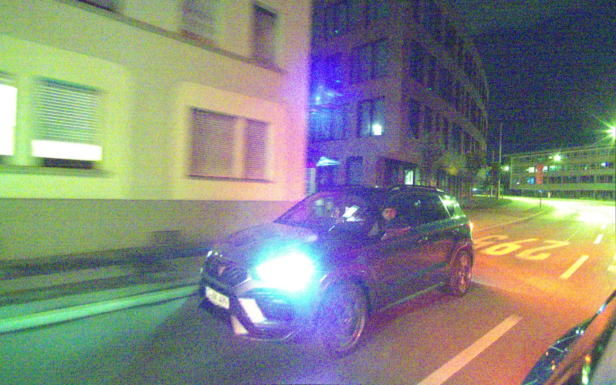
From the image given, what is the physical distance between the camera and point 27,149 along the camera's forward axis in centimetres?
573

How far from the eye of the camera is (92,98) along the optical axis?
6511 mm

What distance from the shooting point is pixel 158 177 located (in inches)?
281

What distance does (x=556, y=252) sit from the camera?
799 cm

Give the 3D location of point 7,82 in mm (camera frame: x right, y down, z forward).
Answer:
(-5293, -1828, 5684)

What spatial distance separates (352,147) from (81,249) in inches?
827

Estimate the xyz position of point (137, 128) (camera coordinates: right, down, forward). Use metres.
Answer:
(-3.57, -1.26, 6.85)

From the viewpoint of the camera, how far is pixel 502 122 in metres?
41.6

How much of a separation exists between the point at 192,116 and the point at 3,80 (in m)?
3.39

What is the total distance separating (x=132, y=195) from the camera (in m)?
6.81

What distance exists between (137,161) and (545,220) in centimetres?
1856

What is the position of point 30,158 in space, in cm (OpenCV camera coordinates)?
(-495, -52, 576)

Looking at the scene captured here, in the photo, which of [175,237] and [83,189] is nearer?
[83,189]

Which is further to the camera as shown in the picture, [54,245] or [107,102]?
[107,102]

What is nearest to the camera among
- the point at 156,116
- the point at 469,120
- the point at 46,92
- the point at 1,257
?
the point at 1,257

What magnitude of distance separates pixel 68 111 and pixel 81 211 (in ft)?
6.29

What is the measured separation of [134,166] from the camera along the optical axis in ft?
22.4

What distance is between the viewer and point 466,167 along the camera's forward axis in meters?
34.0

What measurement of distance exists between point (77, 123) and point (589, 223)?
20673 millimetres

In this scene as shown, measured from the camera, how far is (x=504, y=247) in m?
8.66

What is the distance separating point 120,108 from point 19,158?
1.91 meters

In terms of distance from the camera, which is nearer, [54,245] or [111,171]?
[54,245]

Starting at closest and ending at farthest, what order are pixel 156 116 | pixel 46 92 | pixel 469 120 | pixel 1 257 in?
pixel 1 257
pixel 46 92
pixel 156 116
pixel 469 120
